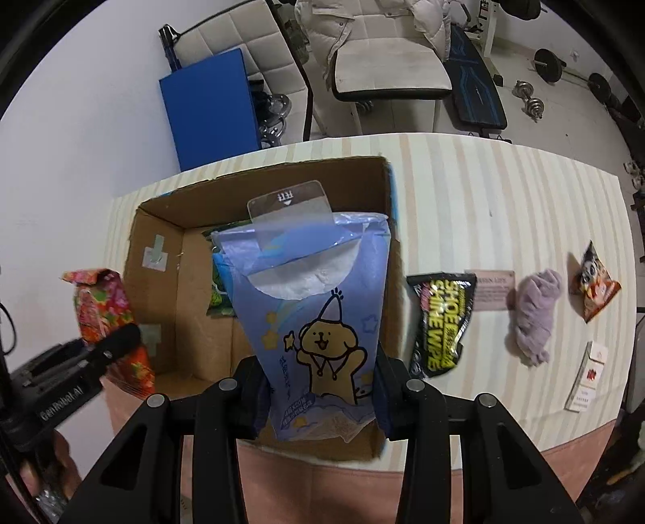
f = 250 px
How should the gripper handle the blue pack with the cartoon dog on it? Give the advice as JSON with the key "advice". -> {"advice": "Grip it gently and lift it slowly, since the soft plastic can crumple or tear."}
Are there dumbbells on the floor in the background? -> Yes, there are.
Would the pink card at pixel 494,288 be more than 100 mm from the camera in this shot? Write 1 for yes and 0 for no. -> 1
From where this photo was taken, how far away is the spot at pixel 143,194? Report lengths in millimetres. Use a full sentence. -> From where the picture was taken, the spot at pixel 143,194 is about 430 mm away.
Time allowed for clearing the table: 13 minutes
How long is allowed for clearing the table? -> The time allowed for clearing the table is 13 minutes.
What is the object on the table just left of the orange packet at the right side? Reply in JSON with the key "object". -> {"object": "a bunched-up piece of light purple cloth"}
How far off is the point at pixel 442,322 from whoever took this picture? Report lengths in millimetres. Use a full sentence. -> The camera depth at the point at pixel 442,322 is 231 mm.
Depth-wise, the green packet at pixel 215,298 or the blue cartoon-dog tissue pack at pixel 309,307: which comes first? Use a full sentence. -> Between the green packet at pixel 215,298 and the blue cartoon-dog tissue pack at pixel 309,307, the one closer to the camera is the blue cartoon-dog tissue pack.
